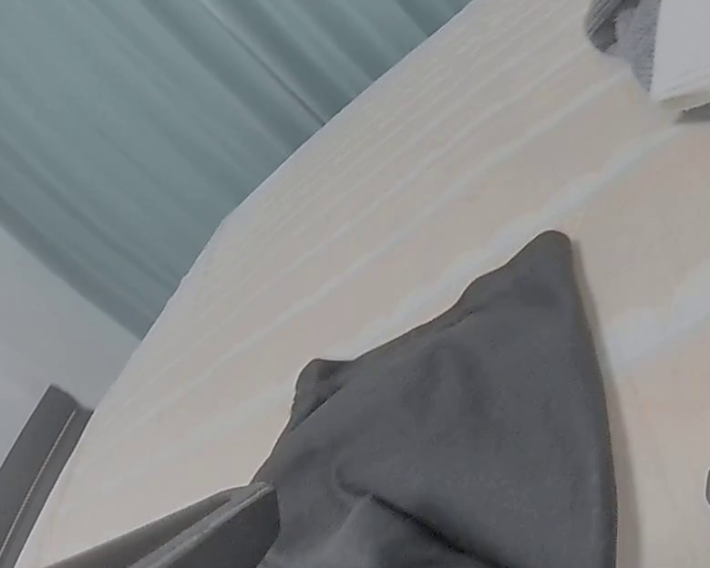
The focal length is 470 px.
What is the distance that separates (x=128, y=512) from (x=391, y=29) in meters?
1.260

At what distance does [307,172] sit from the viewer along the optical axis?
75.0 cm

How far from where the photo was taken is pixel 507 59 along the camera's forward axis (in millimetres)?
365

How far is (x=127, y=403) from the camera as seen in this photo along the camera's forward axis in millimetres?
693

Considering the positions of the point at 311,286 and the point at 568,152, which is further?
the point at 311,286

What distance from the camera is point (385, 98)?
0.695 metres

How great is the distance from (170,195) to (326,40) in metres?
0.907

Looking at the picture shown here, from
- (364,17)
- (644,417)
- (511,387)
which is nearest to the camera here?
(644,417)

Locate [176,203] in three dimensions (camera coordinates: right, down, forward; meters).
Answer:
(-0.713, -0.304, 1.857)

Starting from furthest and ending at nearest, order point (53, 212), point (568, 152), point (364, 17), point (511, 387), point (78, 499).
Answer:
point (53, 212)
point (364, 17)
point (78, 499)
point (568, 152)
point (511, 387)

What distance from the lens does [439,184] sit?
0.929ft

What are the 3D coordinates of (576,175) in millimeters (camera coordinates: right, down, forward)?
(90, -45, 175)

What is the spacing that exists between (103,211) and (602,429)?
223.8cm

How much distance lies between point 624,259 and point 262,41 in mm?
1442

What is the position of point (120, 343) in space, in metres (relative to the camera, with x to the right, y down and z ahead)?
(-1.238, 0.313, 2.450)

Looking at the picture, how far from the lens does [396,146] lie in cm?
43.7

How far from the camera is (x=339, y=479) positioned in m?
0.150

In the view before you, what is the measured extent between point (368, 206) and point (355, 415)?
22.7 centimetres

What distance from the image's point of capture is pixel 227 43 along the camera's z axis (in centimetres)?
135.6

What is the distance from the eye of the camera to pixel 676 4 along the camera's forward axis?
0.412 ft

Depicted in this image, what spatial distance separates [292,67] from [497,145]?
1.274 meters

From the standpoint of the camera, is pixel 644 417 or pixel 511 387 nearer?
pixel 644 417

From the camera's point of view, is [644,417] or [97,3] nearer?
[644,417]
